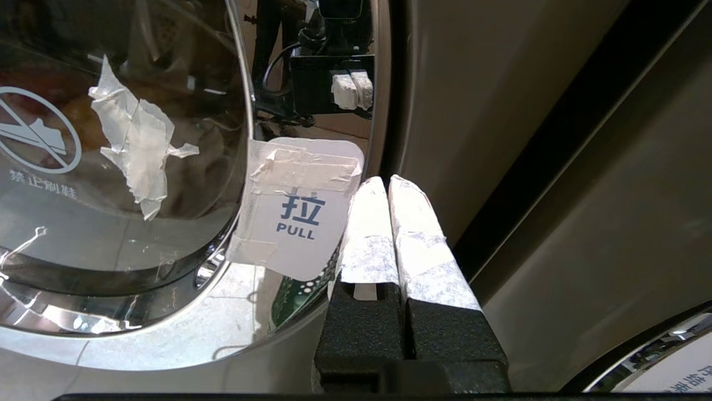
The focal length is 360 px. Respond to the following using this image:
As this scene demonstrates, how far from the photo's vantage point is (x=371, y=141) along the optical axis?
0.18 meters

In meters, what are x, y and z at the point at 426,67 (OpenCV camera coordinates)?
(0.032, -0.062, 0.166)

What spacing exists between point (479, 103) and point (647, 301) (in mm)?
130

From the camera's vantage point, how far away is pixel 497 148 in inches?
7.81

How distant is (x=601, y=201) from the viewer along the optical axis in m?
0.17

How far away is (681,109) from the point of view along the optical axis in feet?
0.47

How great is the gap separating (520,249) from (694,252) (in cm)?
7.3

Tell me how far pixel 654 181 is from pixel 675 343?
87mm

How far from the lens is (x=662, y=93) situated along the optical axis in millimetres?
148

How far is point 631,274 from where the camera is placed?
0.18 m

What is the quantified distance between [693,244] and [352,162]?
15.9cm

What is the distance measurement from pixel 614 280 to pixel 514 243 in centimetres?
5.0

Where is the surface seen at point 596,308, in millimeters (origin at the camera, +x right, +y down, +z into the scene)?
(128, 57, 192)

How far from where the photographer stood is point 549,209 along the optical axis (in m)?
0.19

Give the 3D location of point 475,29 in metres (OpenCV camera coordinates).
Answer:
(0.051, -0.074, 0.155)

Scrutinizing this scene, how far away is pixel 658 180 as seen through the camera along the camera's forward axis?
156 millimetres

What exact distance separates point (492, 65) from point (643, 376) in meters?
0.18

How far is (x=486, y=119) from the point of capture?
18.3 cm
